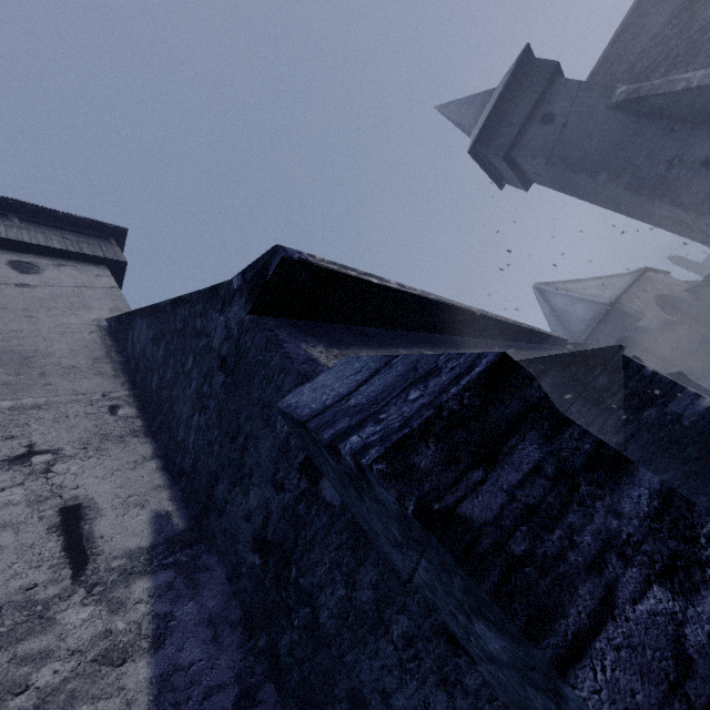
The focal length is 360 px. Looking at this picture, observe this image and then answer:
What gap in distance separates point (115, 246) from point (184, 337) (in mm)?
6748

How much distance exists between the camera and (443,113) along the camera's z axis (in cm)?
1917

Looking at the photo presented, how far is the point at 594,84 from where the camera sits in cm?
1341

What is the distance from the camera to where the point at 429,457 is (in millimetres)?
1136

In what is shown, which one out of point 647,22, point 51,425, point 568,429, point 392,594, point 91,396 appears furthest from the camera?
point 647,22

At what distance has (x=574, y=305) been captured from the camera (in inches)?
774

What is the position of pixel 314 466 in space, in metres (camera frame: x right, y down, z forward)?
(-0.31, 0.85, 2.71)

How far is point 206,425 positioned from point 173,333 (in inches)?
52.9

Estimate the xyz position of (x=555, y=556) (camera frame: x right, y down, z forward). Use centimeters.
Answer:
(56, 56, 99)

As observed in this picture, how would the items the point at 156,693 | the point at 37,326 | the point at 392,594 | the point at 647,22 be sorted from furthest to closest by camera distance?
the point at 647,22 > the point at 37,326 > the point at 156,693 > the point at 392,594

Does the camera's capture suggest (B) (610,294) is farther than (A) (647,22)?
Yes

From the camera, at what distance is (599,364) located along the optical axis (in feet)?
16.3

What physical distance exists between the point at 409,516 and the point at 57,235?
1027 centimetres

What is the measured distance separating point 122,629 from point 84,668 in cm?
31

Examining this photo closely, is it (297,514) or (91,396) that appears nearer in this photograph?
(297,514)

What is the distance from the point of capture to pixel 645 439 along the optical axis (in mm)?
4684

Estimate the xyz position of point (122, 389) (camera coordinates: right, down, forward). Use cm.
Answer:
(-340, 51, 519)

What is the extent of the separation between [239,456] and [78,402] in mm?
2837

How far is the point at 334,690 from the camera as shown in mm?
2590

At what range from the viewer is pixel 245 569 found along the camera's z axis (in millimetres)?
3355

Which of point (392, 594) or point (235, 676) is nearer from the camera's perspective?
point (392, 594)

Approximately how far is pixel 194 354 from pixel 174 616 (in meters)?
2.50

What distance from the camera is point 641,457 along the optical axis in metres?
4.71
